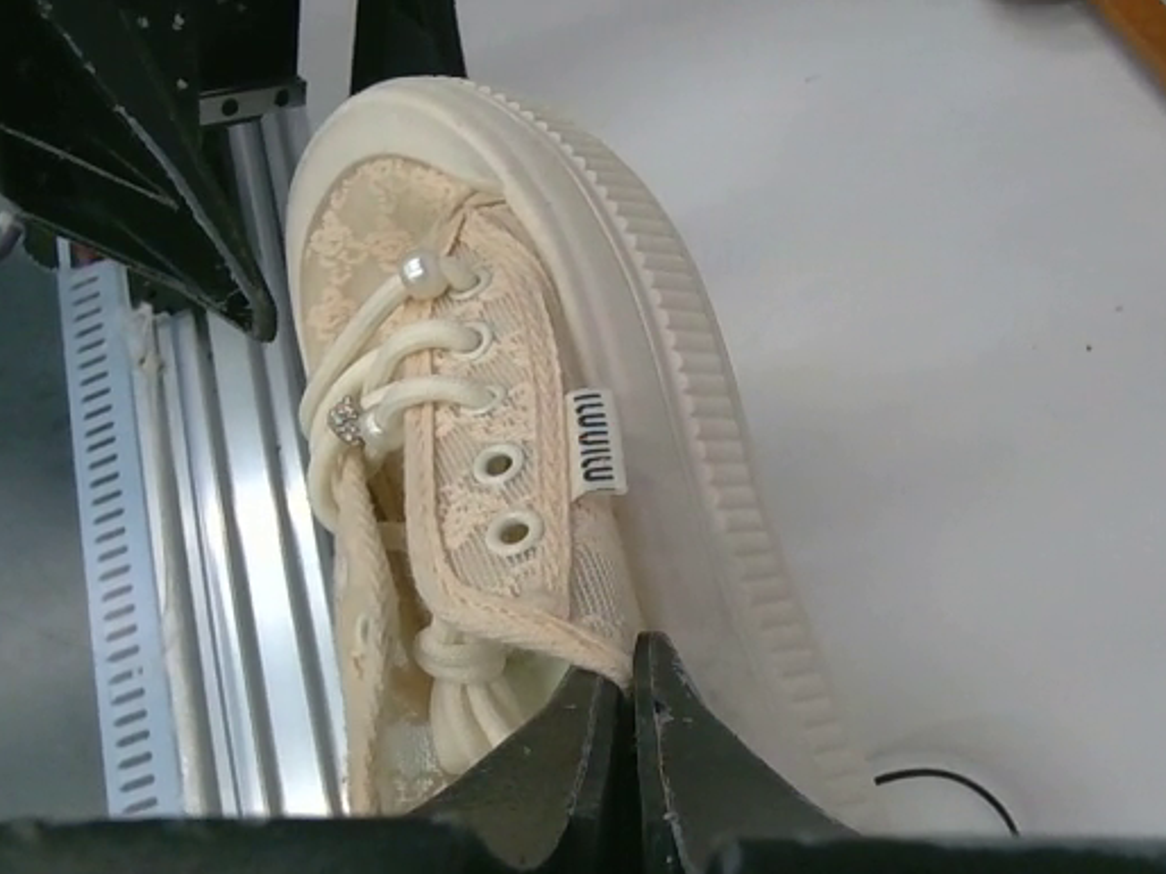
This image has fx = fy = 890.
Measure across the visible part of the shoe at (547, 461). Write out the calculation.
Physical size ~ 8.7 cm
Endpoints: (312, 491), (742, 437)
Size in pixels = sqrt((742 - 312)**2 + (491 - 437)**2) = 433 px
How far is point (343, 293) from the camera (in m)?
0.213
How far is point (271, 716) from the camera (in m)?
0.420
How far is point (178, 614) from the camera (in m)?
0.442
